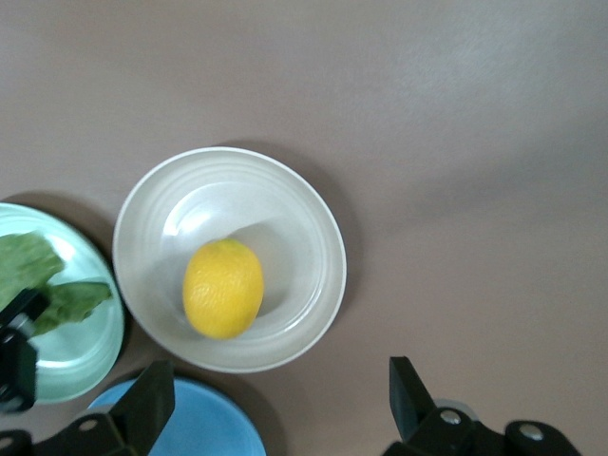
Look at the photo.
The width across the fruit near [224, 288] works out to 61 millimetres.
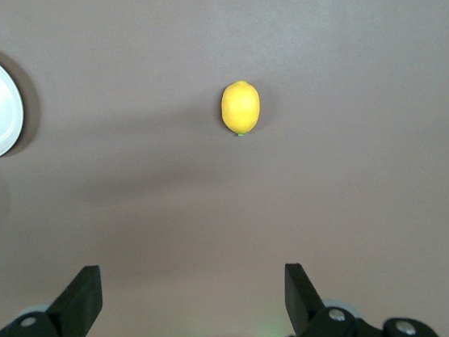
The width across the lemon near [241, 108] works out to 63 millimetres.
